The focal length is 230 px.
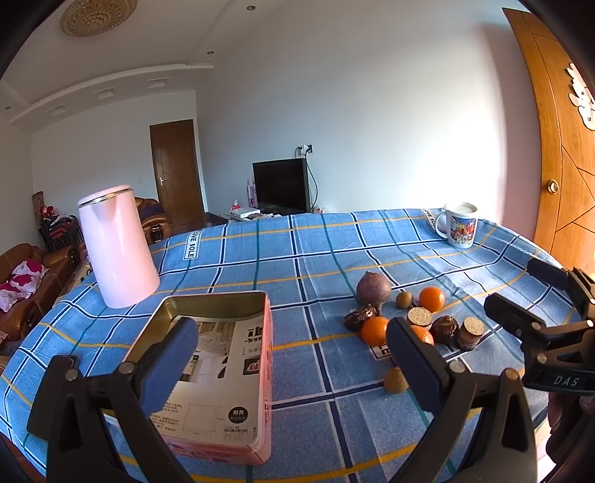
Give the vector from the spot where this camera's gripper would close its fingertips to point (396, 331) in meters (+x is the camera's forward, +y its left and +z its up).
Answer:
(-0.039, -0.048, -0.001)

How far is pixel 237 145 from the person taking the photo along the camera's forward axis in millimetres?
2679

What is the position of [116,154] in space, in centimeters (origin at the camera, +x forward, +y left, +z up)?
(282.2, 307.2, 175.7)

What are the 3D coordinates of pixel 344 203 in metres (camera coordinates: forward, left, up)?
(1.665, -0.405, 0.386)

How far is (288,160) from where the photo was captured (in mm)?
1719

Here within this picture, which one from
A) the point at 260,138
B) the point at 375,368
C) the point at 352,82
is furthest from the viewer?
the point at 260,138

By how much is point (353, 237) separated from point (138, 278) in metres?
0.457

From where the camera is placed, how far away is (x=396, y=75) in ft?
3.089

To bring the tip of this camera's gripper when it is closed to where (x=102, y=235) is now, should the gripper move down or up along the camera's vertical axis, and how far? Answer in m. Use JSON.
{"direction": "up", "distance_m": 0.066}

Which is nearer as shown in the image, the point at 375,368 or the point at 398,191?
the point at 375,368

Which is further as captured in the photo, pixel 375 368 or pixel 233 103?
pixel 233 103

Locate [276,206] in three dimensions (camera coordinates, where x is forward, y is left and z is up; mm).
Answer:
(2063, 131, 441)

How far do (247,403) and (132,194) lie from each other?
0.397m

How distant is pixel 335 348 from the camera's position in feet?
0.779

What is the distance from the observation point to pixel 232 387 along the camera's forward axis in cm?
19.6

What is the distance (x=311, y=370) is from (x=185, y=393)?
0.446 feet

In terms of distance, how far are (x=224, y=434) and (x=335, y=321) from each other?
0.192 meters

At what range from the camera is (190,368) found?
21.8 centimetres

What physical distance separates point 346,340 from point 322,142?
5.549 ft

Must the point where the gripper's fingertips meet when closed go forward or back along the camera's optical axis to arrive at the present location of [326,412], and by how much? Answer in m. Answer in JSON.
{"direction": "forward", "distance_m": 0.033}

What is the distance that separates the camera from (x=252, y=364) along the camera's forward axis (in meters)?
0.223

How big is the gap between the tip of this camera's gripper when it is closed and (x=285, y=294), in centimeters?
22.2

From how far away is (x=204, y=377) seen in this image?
20.7 centimetres

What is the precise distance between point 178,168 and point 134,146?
1.022 m

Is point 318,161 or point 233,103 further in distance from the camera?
point 233,103

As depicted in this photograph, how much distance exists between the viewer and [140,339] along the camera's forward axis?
202 millimetres

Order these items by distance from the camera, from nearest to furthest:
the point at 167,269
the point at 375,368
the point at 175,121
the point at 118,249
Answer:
the point at 375,368 < the point at 118,249 < the point at 167,269 < the point at 175,121
